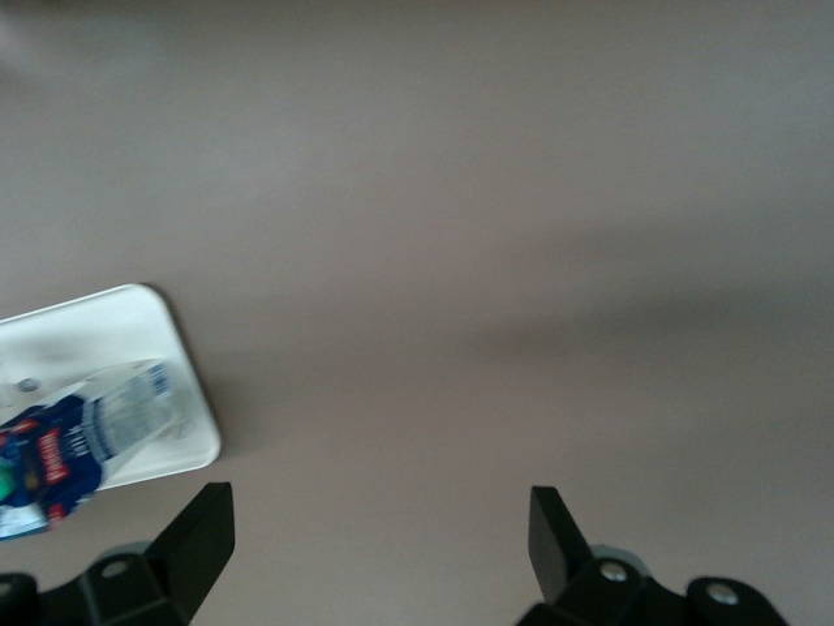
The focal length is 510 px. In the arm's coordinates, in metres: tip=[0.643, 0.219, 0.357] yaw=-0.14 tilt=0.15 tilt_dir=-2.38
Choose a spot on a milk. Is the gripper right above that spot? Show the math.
Milk: at (78, 437)
Where the gripper would land: (437, 295)
Offset right in the image ≈ -0.294 m
Offset up in the image ≈ -0.097 m
Image right, in the arm's axes = (cos(yaw), sin(yaw)) = (cos(-0.14), sin(-0.14)) = (0.990, -0.140)
Image up, in the arm's axes = (-sin(yaw), cos(yaw)) = (0.140, 0.990)
Move = offset right · image right + offset up · image up = -0.294 · (0.990, -0.140) + (-0.097) · (0.140, 0.990) = (-0.305, -0.055) m
Target = tip + move = (0.643, 0.219) + (-0.305, -0.055) = (0.338, 0.164) m
Length of the move = √((-0.305)² + (-0.055)²) = 0.310 m
Lined up (within 0.02 m)? 0.310 ≥ 0.02, so no
